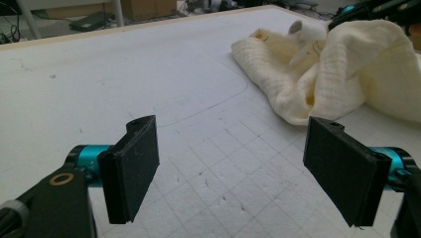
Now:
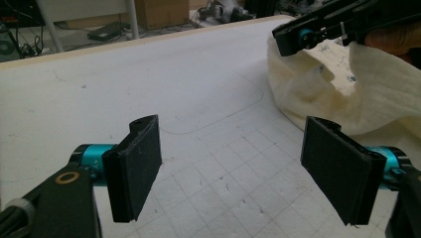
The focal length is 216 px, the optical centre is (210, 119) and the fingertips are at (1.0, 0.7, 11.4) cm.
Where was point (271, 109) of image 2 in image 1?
[256, 100]
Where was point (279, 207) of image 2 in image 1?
[261, 204]
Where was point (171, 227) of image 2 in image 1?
[142, 229]
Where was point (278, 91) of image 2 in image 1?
[266, 84]
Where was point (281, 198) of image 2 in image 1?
[264, 194]
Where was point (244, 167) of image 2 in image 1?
[226, 161]
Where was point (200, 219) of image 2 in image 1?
[175, 219]
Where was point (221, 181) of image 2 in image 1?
[201, 177]
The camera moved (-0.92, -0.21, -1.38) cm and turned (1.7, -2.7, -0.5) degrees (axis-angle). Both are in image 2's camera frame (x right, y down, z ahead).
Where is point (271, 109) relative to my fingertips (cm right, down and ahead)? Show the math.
Same point in image 1: (256, 100)
Lens distortion: small
Without the rotation = (256, 100) rotated by (-1.7, 2.7, 0.5) degrees = (267, 107)
Disparity in x = 267 - 271 = -4 px, too small to triangulate
Depth by eye ~ 25.1 cm
Right of the camera = (x - centre x) * depth / focal length = (271 - 210) * 25.1 / 216 = 7.1 cm
Down from the camera = (y - centre y) * depth / focal length = (109 - 119) * 25.1 / 216 = -1.2 cm
Offset = (right, down, depth) - fingertips = (7.1, -1.2, 25.1) - (1.0, 0.7, 11.4) = (6.1, -1.9, 13.7) cm
Is that point where the fingertips would close? no
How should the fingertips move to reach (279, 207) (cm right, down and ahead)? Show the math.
Same point in image 1: (261, 204)
Lens distortion: small
Without the rotation = (261, 204) rotated by (-1.7, 2.7, 0.5) degrees = (272, 213)
Disparity in x = 272 - 279 = -7 px, too small to triangulate
Depth by eye ~ 15.9 cm
Right of the camera = (x - centre x) * depth / focal length = (279 - 210) * 15.9 / 216 = 5.1 cm
Down from the camera = (y - centre y) * depth / focal length = (207 - 119) * 15.9 / 216 = 6.5 cm
Offset = (right, down, depth) - fingertips = (5.1, 6.5, 15.9) - (1.0, 0.7, 11.4) = (4.1, 5.8, 4.5) cm
Is that point where the fingertips would close? no
